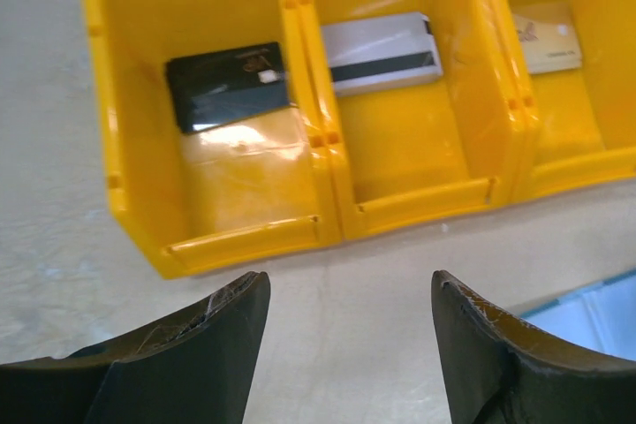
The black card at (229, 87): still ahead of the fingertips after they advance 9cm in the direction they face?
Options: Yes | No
Yes
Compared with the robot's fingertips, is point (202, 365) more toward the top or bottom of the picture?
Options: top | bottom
bottom
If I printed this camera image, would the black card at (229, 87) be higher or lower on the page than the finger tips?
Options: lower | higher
higher
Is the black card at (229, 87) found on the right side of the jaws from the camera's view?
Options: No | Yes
No
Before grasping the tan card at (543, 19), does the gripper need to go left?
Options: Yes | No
No
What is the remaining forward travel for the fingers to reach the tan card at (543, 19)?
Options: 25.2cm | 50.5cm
25.2cm
